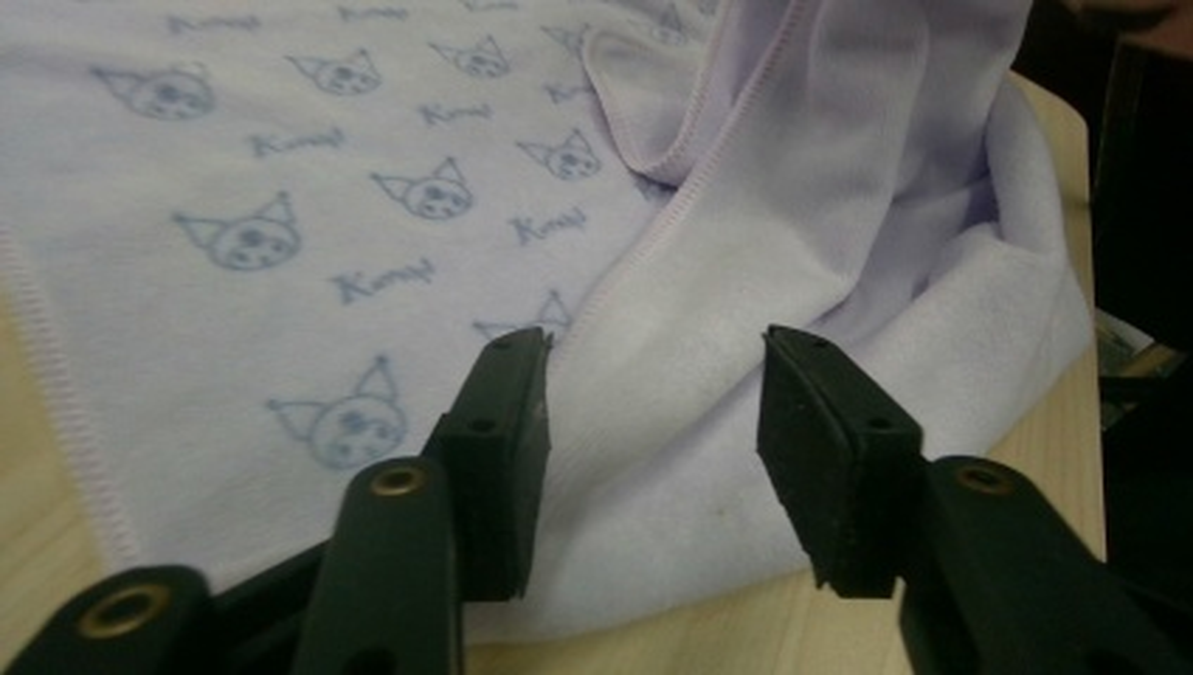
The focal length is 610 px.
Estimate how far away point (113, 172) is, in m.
0.164
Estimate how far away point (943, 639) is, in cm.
6.5
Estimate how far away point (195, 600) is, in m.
0.056
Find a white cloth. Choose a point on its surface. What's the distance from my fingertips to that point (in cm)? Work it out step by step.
Where the fingertips would meet: pixel (648, 378), depth ≈ 11.4 cm
White cloth: pixel (322, 192), depth ≈ 18.2 cm
Forward = object depth - fingertip depth = 18.2 - 11.4 = 6.8 cm
Right of the fingertips ≈ -9.2 cm
Down from the fingertips ≈ -5.1 cm
Straight-line distance = sqrt(forward^2 + right^2 + down^2) = sqrt(6.8^2 + (-9.2)^2 + (-5.1)^2) = 12.5 cm
